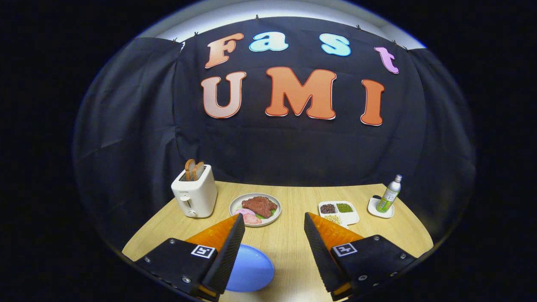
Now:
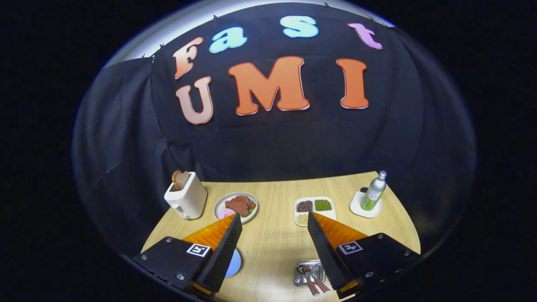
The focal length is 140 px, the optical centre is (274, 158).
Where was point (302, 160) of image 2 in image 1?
[318, 167]
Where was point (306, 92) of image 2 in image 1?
[334, 104]
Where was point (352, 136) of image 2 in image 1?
[365, 149]
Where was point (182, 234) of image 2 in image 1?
[185, 234]
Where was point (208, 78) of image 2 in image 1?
[244, 73]
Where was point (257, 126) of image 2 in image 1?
[282, 129]
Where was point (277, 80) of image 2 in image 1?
[311, 89]
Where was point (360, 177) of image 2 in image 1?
[369, 187]
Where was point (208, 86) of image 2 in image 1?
[242, 82]
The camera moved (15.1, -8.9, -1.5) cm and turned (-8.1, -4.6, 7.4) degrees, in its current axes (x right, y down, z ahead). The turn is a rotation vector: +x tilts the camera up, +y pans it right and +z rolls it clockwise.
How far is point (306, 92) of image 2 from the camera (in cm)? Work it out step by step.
Match in image 1: (334, 104)
Lens distortion: too large to triangulate
Depth ≈ 53.2 cm
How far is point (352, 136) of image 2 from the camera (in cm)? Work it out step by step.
Match in image 1: (365, 149)
Lens distortion: too large to triangulate
Depth ≈ 60.3 cm
